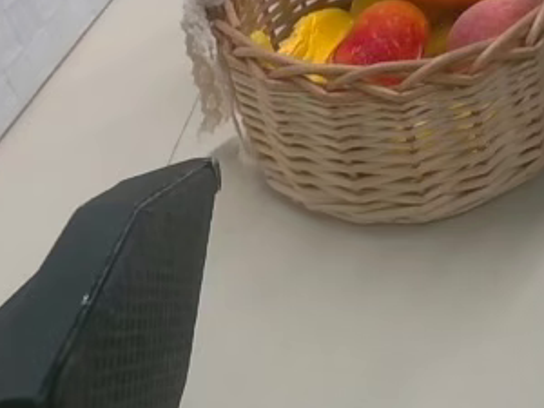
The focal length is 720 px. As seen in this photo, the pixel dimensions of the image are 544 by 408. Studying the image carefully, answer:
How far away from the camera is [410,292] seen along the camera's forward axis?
337 mm

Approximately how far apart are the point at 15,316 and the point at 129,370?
1.2cm

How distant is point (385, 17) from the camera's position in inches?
15.01

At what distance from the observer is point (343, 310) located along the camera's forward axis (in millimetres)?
340

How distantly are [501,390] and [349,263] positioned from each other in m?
0.099

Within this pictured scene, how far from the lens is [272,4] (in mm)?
431

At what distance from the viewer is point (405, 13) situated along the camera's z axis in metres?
0.383

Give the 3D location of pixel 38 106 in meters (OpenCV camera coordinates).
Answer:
(-0.177, -0.077, 0.574)

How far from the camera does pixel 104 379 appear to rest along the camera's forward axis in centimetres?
6.9

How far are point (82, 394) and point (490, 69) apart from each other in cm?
26.3

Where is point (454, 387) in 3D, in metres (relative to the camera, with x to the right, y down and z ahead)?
(0.076, 0.077, 0.299)

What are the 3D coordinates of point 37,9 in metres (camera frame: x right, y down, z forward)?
(-0.173, -0.145, 0.547)

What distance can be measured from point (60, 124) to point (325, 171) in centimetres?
27.5

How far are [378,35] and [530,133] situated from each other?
0.326 ft

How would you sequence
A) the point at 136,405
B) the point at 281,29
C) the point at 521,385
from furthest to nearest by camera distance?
1. the point at 281,29
2. the point at 521,385
3. the point at 136,405

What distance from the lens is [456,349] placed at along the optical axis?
0.311 metres

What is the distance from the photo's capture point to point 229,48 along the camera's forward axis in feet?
1.107

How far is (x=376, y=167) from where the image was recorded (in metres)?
0.330

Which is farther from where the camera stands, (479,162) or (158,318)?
(479,162)

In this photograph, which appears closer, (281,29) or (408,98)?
(408,98)

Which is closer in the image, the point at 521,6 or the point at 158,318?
the point at 158,318

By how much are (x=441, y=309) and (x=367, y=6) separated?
0.600 feet

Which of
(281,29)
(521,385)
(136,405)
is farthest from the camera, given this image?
(281,29)
